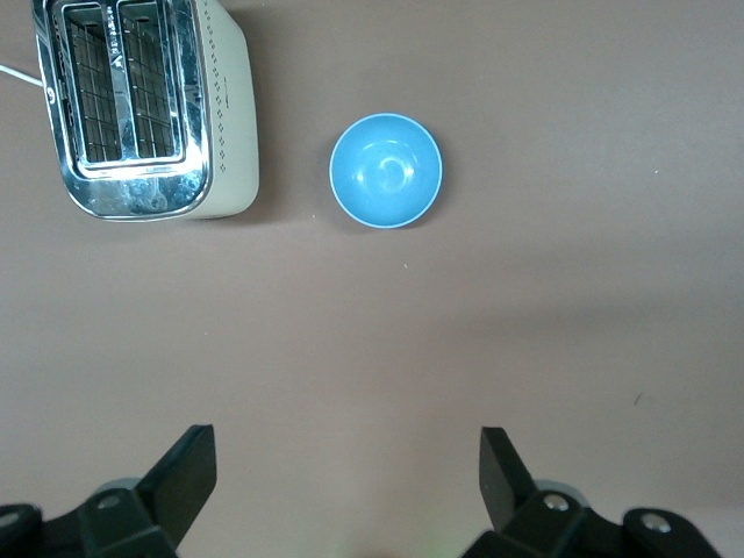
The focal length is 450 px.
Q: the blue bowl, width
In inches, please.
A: I'd put it at 5.4 inches.
